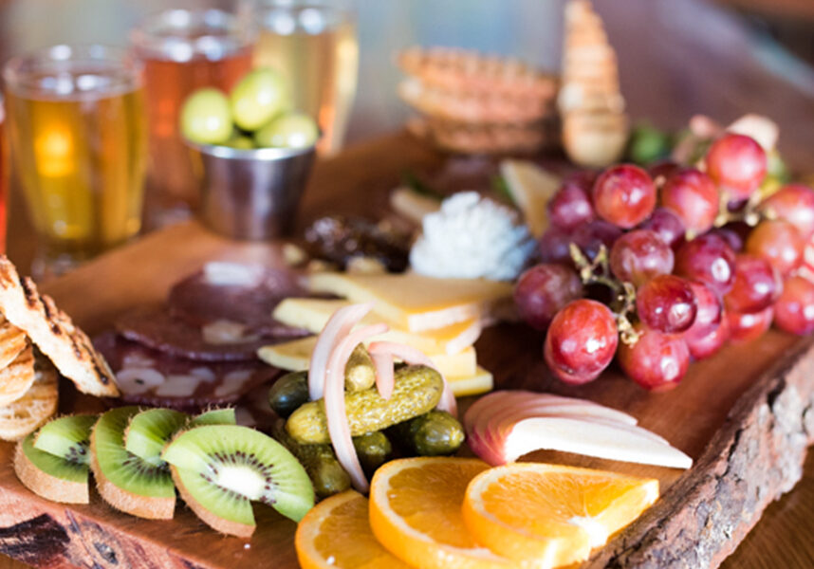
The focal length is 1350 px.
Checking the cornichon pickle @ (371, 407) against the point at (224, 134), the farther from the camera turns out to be the point at (224, 134).
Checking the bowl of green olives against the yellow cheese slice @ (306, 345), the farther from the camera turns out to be the bowl of green olives.
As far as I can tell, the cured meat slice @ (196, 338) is 49.0 centimeters from the camera.
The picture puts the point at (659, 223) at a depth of 49.1 centimeters.
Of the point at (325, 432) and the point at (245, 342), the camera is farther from the point at (245, 342).
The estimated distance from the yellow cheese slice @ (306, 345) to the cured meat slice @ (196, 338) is 4.2 centimeters.
